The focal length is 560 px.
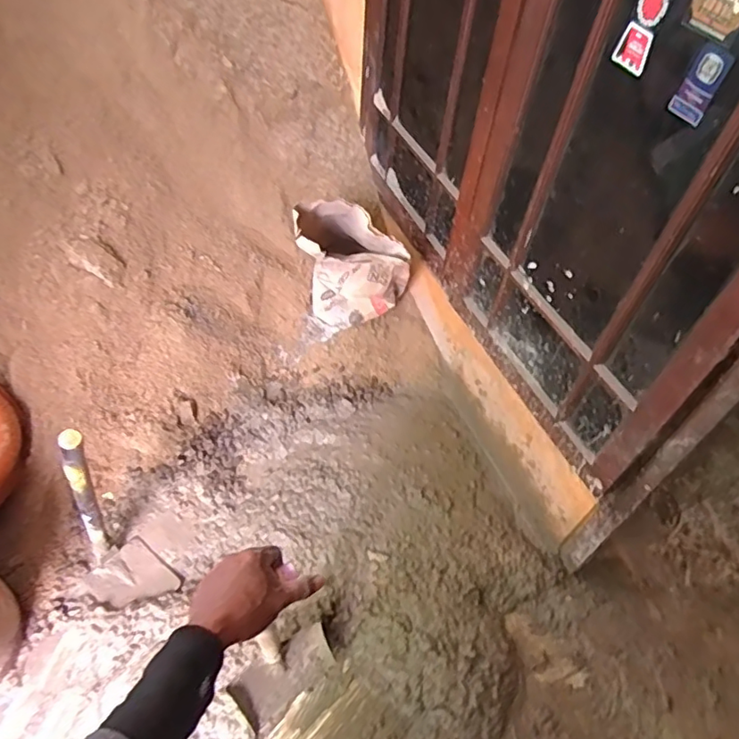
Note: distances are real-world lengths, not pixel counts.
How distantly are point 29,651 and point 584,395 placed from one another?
56.53 inches

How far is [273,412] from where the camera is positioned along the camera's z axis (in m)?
1.759

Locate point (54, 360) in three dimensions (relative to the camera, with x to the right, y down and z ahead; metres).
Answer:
(-0.880, -0.026, 1.554)

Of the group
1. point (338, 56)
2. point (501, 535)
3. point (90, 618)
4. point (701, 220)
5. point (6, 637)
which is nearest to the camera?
point (701, 220)

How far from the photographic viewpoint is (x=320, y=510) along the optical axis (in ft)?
5.187

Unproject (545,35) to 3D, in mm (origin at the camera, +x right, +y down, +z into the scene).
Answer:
(331, -628, 1044)

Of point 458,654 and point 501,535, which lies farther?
point 501,535

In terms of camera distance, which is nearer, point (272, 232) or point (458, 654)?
point (458, 654)

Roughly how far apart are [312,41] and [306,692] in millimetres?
1970

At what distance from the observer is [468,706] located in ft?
4.341

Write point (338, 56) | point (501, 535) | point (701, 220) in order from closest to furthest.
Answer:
point (701, 220) < point (501, 535) < point (338, 56)

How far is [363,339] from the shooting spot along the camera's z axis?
184.1 centimetres

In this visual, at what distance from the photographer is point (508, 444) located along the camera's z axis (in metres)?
1.603

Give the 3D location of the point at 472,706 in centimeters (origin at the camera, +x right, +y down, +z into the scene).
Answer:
(24.6, 80.4, 132.7)

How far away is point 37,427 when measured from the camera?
1524 mm

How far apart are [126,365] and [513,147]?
120.4cm

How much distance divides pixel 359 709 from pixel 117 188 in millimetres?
1548

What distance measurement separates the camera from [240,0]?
1.744 m

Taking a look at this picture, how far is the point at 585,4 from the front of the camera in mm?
983

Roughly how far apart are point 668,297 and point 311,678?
1162mm

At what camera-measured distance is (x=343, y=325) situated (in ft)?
6.012

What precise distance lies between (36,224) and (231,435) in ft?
2.623

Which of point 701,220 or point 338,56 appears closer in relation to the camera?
point 701,220
